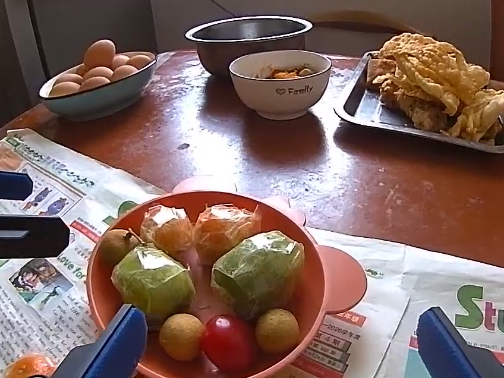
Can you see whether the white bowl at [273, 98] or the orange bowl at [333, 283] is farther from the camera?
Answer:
the white bowl
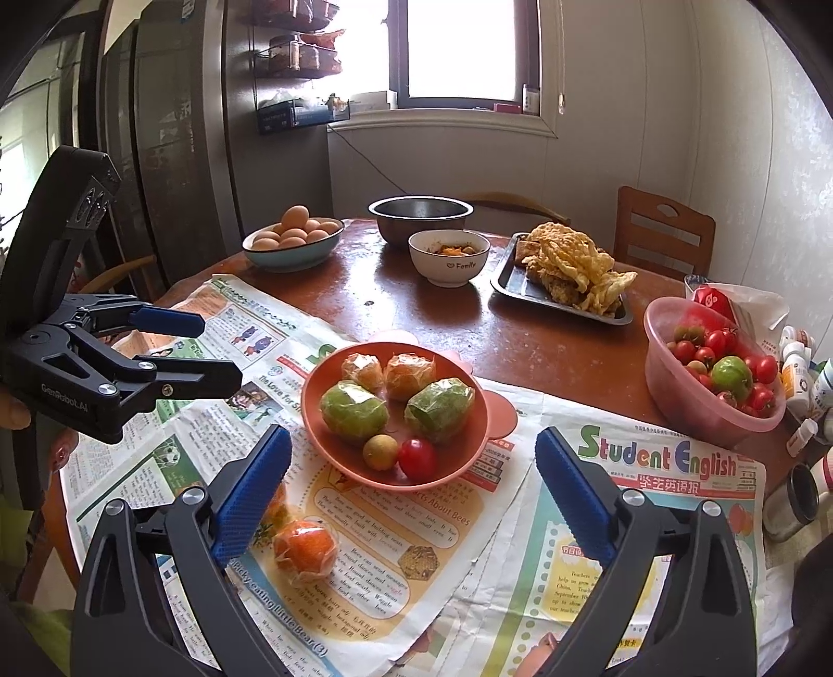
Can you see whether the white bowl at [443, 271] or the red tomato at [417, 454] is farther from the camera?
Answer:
the white bowl
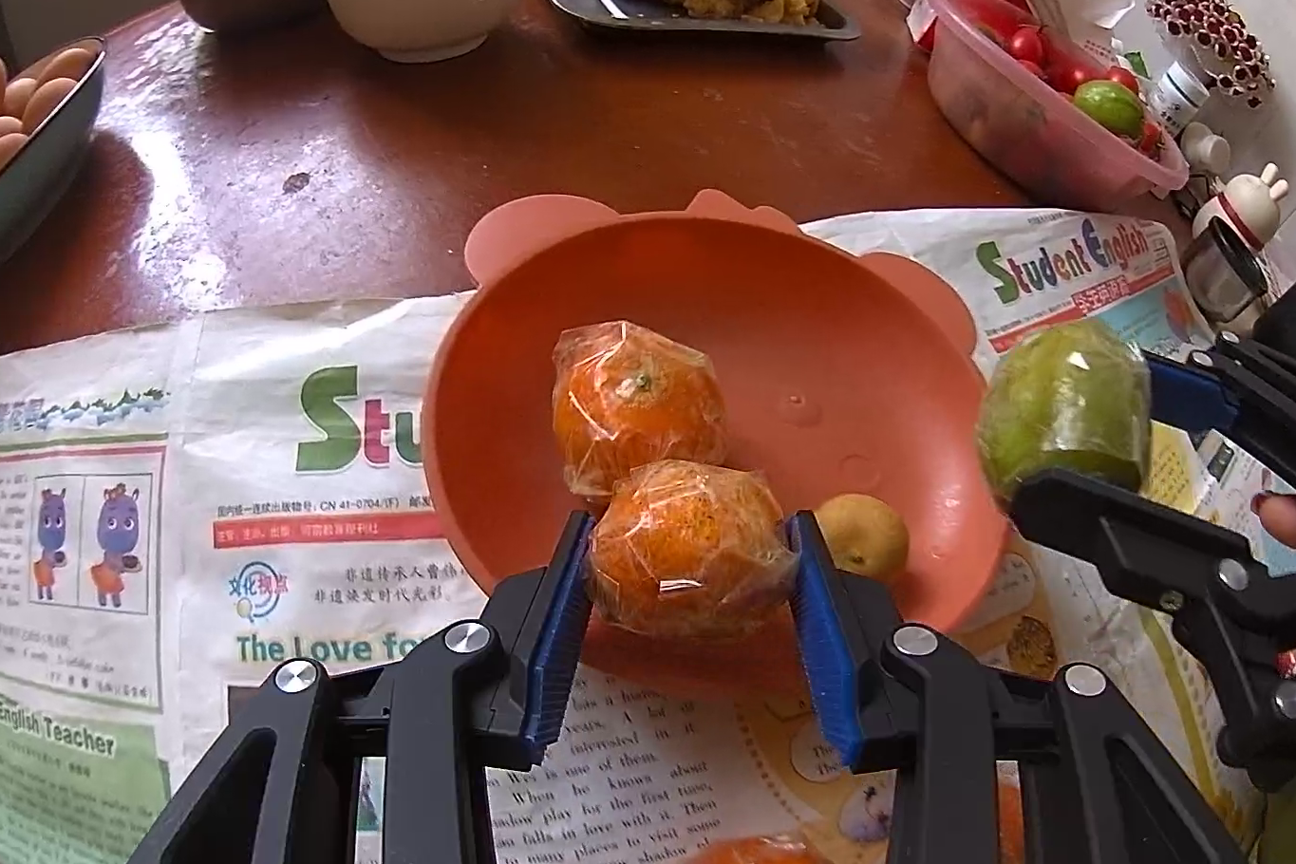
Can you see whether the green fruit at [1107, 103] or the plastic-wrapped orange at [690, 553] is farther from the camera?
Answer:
the green fruit
